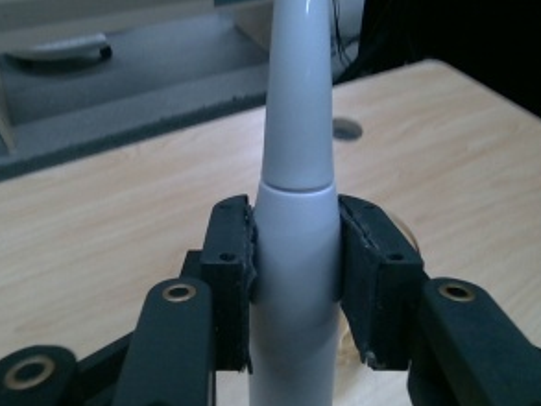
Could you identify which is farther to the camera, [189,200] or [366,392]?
[189,200]

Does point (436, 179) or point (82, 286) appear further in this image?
point (436, 179)

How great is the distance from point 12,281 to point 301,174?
0.34 meters

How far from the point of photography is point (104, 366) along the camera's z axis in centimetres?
6.4

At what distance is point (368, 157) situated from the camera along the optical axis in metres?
0.47

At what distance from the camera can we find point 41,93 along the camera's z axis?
150.3 cm

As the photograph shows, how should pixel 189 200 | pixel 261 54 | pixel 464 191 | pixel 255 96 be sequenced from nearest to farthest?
1. pixel 189 200
2. pixel 464 191
3. pixel 255 96
4. pixel 261 54

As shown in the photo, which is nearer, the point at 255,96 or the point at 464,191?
the point at 464,191

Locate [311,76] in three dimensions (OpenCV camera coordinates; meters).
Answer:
(0.008, -0.026, 0.083)

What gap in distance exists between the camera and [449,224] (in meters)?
0.40

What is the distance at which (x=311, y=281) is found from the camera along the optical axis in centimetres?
9.2

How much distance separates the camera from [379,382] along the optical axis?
0.29 metres

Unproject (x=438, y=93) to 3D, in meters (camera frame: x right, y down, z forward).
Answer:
(0.235, -0.154, 0.574)

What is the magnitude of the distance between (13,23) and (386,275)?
1.36 m

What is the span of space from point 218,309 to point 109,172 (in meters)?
0.39

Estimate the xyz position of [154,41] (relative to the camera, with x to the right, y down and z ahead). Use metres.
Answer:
(-0.539, -0.747, 1.830)

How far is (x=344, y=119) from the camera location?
0.52m

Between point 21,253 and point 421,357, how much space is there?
0.37 meters

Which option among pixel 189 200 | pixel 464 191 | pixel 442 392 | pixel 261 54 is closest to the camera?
pixel 442 392

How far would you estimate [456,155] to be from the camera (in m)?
0.48

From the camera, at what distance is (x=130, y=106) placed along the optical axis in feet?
4.87

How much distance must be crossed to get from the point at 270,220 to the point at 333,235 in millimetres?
15

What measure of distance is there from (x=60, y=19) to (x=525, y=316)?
1323mm
